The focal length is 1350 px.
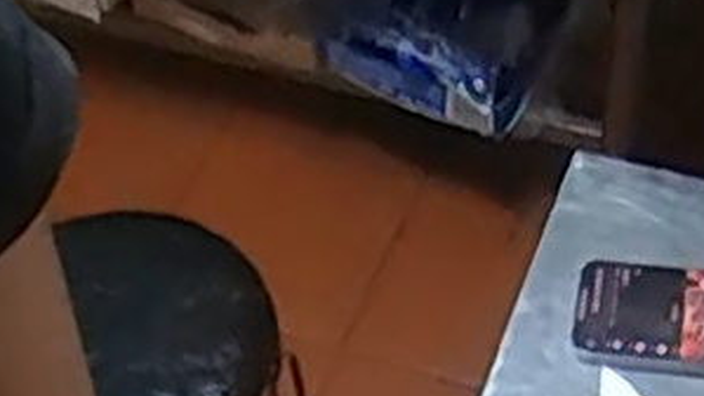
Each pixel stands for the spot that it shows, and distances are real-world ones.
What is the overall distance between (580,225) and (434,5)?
0.953 m

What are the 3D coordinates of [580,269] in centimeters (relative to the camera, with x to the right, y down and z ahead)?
(13.3, 4.2, 78.0)

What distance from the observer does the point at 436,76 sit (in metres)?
1.728

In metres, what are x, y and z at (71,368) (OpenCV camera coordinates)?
(-0.092, 0.057, 0.465)

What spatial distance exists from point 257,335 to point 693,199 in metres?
0.495

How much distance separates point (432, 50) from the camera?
1724 mm

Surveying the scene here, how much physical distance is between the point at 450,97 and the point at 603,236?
36.55 inches

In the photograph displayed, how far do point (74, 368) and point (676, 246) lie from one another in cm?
44.4

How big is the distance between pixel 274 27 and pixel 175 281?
0.642m

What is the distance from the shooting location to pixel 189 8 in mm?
1840

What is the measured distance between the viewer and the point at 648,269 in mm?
765

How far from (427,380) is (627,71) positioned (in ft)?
1.534

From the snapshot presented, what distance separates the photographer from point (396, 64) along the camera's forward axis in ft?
5.730

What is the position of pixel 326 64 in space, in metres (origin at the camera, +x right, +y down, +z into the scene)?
(-0.032, -0.173, 1.794)

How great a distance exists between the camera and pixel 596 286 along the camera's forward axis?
2.509 ft

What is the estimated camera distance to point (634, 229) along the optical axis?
81.3 centimetres

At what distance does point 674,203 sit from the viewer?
2.682 ft

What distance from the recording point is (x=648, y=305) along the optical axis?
0.762 metres
